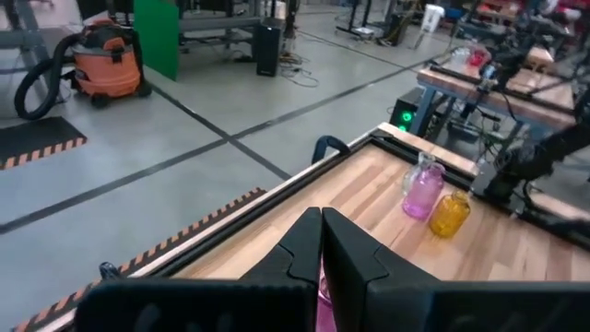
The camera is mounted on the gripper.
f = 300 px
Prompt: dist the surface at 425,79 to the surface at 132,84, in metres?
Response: Approx. 2.4 m.

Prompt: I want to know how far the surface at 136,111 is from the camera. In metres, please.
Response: Approx. 2.6 m.

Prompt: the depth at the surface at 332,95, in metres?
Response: Approx. 3.6 m.

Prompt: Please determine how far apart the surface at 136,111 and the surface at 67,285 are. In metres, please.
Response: Approx. 1.7 m.

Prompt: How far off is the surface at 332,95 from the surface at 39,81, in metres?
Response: Approx. 2.8 m.

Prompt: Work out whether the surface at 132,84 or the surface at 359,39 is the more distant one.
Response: The surface at 359,39.

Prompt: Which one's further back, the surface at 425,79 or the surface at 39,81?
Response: The surface at 39,81.

